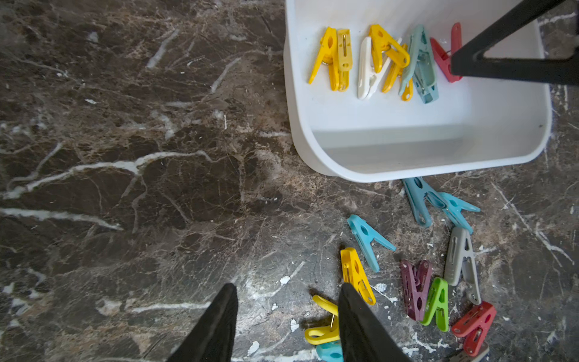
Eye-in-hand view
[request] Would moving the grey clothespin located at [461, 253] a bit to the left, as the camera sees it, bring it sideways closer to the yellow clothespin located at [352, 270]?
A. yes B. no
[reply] A
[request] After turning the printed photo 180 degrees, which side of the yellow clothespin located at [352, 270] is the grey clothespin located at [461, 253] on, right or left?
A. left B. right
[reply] A
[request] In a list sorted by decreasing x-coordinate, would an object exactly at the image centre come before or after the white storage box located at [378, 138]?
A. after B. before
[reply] A
